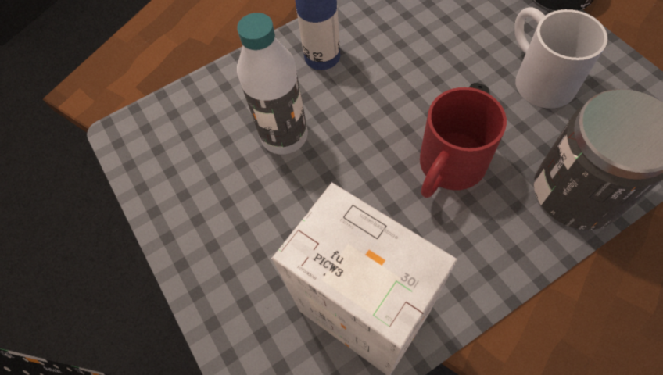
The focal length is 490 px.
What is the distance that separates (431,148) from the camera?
472mm

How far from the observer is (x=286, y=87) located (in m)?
0.45

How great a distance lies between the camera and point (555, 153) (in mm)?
444

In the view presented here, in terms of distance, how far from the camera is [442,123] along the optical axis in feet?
1.70

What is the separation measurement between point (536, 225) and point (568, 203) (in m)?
0.04

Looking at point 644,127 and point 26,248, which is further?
point 26,248

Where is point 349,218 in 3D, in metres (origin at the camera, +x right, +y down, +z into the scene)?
(0.012, 0.021, 0.332)

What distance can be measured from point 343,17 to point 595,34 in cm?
29.4

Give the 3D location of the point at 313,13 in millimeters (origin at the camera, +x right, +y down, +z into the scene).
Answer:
(-19, -184, 515)

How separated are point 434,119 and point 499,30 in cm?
19.5

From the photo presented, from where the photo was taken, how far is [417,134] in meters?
0.54

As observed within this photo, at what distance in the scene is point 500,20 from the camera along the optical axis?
0.61 m

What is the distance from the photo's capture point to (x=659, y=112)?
40.1 cm

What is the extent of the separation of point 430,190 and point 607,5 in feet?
1.25

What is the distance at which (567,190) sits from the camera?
1.442 ft

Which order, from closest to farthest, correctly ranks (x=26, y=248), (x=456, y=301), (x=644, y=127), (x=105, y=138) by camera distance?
(x=644, y=127) → (x=456, y=301) → (x=105, y=138) → (x=26, y=248)

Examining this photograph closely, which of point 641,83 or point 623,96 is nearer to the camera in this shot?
point 623,96
